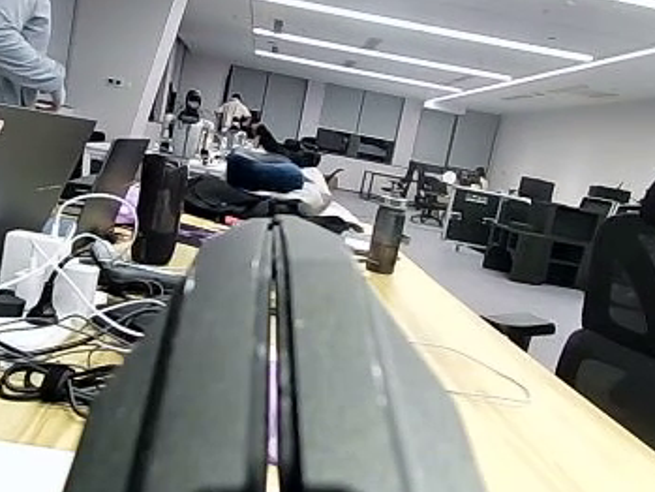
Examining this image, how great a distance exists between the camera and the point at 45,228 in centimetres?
85.3

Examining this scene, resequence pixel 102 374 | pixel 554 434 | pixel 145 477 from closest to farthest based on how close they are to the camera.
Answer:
pixel 145 477 < pixel 102 374 < pixel 554 434

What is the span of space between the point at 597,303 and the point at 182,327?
1629 mm

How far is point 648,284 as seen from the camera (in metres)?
1.445

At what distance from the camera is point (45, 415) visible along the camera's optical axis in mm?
506

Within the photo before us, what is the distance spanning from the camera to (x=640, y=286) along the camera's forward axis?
1.454 meters

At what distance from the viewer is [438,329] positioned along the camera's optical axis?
1080 mm

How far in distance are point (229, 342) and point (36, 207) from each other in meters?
0.830

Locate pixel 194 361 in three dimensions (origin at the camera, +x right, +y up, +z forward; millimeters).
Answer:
(-16, -14, 67)

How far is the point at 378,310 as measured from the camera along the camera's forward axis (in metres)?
0.076

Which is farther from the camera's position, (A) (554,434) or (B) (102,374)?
(A) (554,434)

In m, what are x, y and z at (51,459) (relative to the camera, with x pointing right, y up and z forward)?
(-0.212, -0.163, 0.435)

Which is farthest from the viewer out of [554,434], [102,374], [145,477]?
[554,434]

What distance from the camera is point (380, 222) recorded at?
150.8cm

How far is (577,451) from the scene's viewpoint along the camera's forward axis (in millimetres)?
700

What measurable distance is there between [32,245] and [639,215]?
1387 mm

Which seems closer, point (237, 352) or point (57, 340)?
point (237, 352)

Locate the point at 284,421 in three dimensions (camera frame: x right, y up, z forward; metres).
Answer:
(-0.005, -0.019, 0.062)

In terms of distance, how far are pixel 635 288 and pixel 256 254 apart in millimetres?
1571

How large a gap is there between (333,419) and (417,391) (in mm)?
11

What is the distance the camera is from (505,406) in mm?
789

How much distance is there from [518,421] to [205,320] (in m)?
0.749
